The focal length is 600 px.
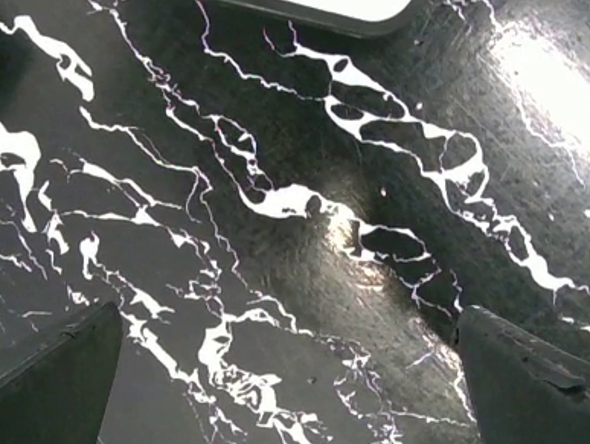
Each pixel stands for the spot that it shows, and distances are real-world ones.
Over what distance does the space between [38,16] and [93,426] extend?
0.219 meters

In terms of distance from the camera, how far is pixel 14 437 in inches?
3.67

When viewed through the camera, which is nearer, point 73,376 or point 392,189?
point 73,376

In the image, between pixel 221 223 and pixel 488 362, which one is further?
pixel 221 223

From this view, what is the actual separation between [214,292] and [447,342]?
11.1 cm

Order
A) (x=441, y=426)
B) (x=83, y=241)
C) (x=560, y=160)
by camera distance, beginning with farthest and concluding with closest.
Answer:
(x=83, y=241), (x=441, y=426), (x=560, y=160)

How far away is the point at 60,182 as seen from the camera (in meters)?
0.291

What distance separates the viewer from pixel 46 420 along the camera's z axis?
0.105 meters

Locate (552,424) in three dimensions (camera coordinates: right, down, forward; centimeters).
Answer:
(4.2, 3.3, 9.6)

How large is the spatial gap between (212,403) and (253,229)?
0.092 metres

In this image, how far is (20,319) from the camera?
30.8 centimetres

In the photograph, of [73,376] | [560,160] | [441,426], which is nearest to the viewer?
[73,376]

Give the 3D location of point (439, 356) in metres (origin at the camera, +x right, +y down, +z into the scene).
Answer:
(0.066, 0.061, 0.268)

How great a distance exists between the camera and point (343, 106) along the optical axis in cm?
25.8

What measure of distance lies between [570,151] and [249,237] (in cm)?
14.3

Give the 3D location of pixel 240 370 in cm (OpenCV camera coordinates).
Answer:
(-2.7, 7.2, 28.8)

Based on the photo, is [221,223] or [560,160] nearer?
[560,160]

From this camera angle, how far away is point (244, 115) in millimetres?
268

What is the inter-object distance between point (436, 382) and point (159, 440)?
145 mm

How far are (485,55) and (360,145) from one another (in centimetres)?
6.3

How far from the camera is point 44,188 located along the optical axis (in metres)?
0.293

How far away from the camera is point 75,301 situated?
0.300m

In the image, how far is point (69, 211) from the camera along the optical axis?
11.52 inches
